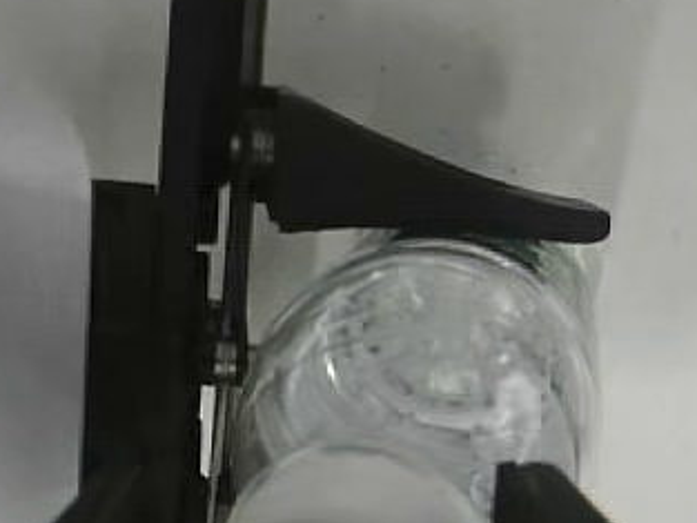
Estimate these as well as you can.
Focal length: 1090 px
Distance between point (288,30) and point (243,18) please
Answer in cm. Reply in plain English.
~6.5 centimetres
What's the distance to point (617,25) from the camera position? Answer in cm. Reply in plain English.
That's 25.9 centimetres.
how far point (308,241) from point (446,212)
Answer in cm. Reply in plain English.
Roughly 8.4 centimetres in a straight line.
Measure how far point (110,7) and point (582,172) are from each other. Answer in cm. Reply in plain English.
I get 12.5 centimetres.
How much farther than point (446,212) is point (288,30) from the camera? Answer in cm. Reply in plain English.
That's about 6.9 centimetres.
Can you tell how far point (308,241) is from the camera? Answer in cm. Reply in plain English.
I'd say 28.3 centimetres.
